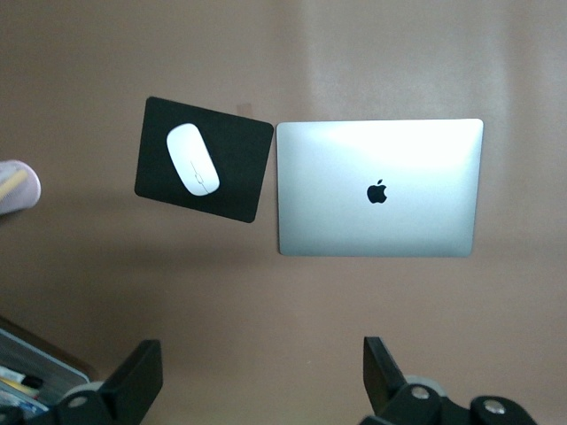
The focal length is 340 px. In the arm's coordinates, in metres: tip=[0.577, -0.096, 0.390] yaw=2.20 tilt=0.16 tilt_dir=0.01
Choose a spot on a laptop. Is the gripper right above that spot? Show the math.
Laptop: pixel (368, 188)
Going straight down, the gripper lands at: (302, 201)
Offset right in the picture ~ 0.102 m
Offset up in the picture ~ 0.021 m
Picture right, in the arm's axes = (cos(yaw), sin(yaw)) = (cos(2.20), sin(2.20)) = (-0.589, 0.808)
Picture up, in the arm's axes = (-sin(yaw), cos(yaw)) = (-0.808, -0.589)
Move = offset right * picture right + offset up * picture up = 0.102 * (-0.589, 0.808) + 0.021 * (-0.808, -0.589) = (-0.077, 0.070) m
Target = tip + move = (0.577, -0.096) + (-0.077, 0.070) = (0.500, -0.026) m
Length of the move = sqrt((-0.077)**2 + 0.070**2) = 0.104 m
Lined up (within 0.02 m)? 0.104 >= 0.02, so no
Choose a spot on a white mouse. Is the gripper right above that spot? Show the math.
White mouse: pixel (190, 155)
Going straight down, the gripper lands at: (302, 201)
Offset right in the picture ~ -0.171 m
Offset up in the picture ~ 0.075 m
Picture right, in the arm's axes = (cos(yaw), sin(yaw)) = (cos(2.20), sin(2.20)) = (-0.589, 0.808)
Picture up, in the arm's axes = (-sin(yaw), cos(yaw)) = (-0.808, -0.589)
Move = offset right * picture right + offset up * picture up = -0.171 * (-0.589, 0.808) + 0.075 * (-0.808, -0.589) = (0.040, -0.182) m
Target = tip + move = (0.577, -0.096) + (0.040, -0.182) = (0.617, -0.278) m
Length of the move = sqrt(0.040**2 + (-0.182)**2) = 0.186 m
Lined up (within 0.02 m)? 0.186 >= 0.02, so no
